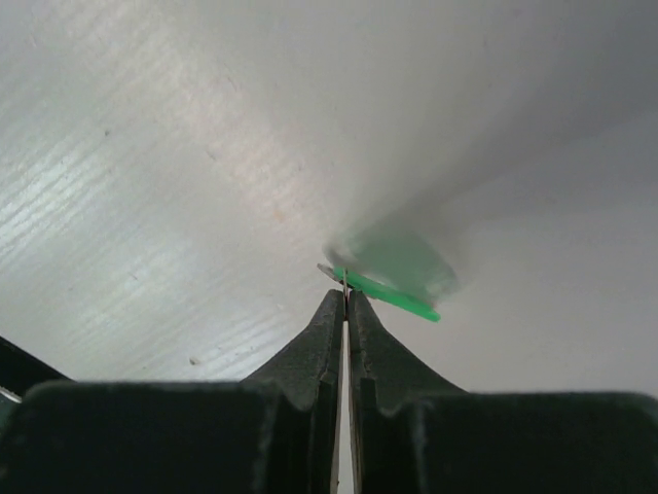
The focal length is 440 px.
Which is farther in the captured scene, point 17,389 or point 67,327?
point 17,389

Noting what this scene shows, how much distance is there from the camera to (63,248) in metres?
0.183

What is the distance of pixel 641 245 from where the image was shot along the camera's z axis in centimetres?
15.5

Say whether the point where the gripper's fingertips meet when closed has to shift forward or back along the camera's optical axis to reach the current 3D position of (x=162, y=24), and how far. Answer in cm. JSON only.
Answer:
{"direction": "back", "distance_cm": 2.2}

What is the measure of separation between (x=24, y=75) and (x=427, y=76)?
0.123 meters

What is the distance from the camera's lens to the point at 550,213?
0.496 feet

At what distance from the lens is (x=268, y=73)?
0.132 m

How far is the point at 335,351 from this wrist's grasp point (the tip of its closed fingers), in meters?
0.054

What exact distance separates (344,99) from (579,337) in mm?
143

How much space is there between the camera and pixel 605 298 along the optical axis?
0.172 m

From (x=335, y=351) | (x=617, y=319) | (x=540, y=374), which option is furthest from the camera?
(x=540, y=374)

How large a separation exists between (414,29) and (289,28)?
0.115ft

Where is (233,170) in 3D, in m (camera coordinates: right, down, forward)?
(-0.032, -0.026, 0.153)

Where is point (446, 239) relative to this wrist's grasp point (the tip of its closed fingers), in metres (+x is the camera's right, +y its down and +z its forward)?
(0.038, -0.020, 0.013)

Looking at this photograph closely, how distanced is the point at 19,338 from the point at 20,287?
3.9 centimetres

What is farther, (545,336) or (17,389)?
(17,389)

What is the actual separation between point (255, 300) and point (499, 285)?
10.1 cm

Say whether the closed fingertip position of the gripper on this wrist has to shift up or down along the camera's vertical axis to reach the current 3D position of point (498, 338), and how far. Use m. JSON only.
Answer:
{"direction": "down", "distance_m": 0.023}

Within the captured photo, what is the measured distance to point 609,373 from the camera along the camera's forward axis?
198 millimetres

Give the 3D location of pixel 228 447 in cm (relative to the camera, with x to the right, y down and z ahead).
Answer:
(-0.7, 1.4, 3.1)

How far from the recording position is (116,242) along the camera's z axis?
7.00 inches

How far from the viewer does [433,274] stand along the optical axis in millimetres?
173

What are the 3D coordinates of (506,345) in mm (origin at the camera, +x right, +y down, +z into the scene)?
(79, 44, 193)

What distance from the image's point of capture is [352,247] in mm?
169

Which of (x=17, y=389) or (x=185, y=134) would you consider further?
(x=17, y=389)

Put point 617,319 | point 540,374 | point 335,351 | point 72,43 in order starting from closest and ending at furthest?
point 335,351, point 72,43, point 617,319, point 540,374

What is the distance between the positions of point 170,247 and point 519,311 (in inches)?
5.69
